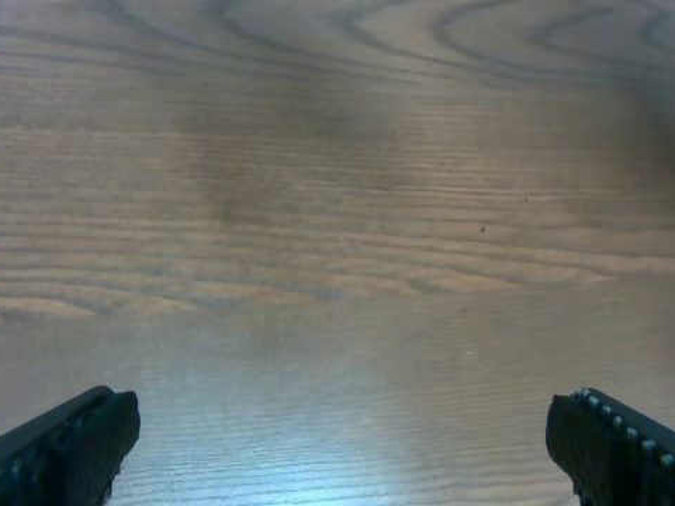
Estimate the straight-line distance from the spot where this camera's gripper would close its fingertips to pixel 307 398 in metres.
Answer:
0.270

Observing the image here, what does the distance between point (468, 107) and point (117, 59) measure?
304 millimetres

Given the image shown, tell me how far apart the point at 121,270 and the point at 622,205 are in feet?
1.483

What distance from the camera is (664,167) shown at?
45.4 cm

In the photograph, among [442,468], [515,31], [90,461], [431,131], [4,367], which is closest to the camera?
[90,461]

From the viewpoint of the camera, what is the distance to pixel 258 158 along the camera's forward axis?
375mm

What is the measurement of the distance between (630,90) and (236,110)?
0.398 metres

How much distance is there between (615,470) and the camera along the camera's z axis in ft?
0.239

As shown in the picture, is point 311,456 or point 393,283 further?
point 393,283

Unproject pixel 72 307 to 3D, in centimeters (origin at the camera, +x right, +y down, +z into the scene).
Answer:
(-19.1, 3.9, 33.1)

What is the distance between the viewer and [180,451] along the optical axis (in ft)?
1.082

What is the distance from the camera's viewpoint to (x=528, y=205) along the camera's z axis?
41.7 centimetres

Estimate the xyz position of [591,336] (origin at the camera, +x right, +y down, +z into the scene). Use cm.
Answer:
(23.0, 7.6, 40.7)

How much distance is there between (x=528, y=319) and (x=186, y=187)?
1.014 feet

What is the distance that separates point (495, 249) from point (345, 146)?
6.31 inches

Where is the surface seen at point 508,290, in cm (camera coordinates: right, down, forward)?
(15.1, 3.3, 39.9)

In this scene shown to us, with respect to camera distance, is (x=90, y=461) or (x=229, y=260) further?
(x=229, y=260)

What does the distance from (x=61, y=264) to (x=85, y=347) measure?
0.063 meters

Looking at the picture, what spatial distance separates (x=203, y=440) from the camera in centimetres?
33.4

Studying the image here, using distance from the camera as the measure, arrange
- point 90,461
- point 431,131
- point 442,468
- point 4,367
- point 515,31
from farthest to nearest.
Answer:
point 515,31 → point 431,131 → point 442,468 → point 4,367 → point 90,461

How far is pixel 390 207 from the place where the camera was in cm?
39.0

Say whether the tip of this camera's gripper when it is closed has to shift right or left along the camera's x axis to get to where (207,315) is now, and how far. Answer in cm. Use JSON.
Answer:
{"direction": "left", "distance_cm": 9.9}

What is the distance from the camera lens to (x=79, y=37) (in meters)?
0.363

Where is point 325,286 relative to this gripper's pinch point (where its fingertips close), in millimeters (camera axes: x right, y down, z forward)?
(-10, -7, 274)

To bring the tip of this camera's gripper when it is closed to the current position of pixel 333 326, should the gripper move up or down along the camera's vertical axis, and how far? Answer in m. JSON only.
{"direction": "down", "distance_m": 0.025}

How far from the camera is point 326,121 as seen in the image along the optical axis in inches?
15.43

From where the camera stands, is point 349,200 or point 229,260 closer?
point 229,260
